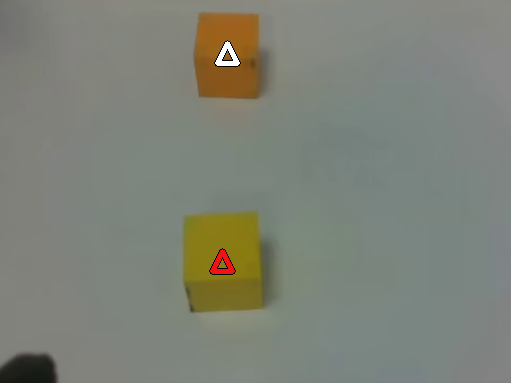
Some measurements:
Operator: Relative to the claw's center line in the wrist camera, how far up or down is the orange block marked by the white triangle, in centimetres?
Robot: Around 1.9 centimeters up, I think.
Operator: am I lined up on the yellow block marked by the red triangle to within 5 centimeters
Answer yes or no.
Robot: no
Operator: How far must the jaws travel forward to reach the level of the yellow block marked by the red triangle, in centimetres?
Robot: Looks like 20.0 centimeters.
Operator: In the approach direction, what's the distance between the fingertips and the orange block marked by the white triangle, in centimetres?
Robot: 32.7 centimeters more.
